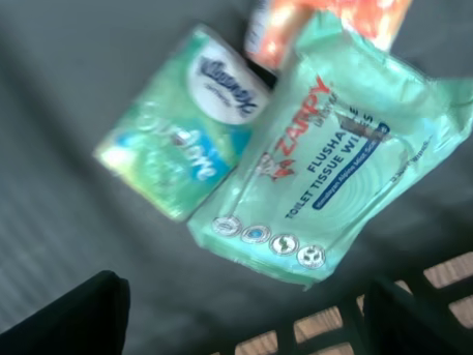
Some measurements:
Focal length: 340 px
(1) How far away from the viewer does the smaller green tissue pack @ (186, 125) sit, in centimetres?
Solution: 14.4 centimetres
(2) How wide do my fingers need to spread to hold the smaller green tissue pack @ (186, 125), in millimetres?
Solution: 50 millimetres
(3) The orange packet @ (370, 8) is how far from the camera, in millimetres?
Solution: 132 millimetres
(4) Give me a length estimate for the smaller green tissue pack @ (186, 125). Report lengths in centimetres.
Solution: 7.6 centimetres
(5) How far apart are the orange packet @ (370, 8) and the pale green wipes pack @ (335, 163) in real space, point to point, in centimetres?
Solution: 6.2 centimetres
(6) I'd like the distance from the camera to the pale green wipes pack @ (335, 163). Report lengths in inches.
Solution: 5.5 inches
